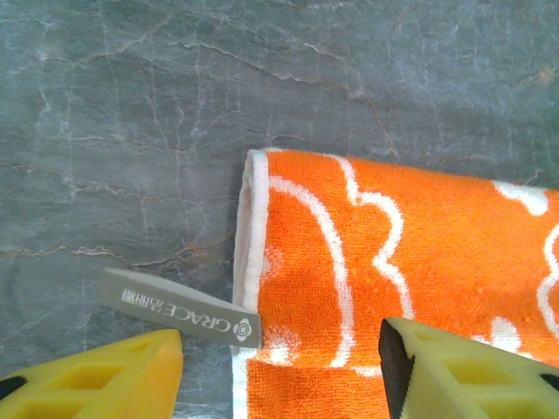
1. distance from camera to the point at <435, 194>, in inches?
approximately 6.8 in
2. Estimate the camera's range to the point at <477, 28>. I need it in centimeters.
approximately 22.7 cm
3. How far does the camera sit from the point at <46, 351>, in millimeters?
approximately 134 mm
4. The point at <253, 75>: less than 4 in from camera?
no
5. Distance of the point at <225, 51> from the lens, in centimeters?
approximately 17.0 cm
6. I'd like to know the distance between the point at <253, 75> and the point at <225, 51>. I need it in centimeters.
approximately 1.8 cm
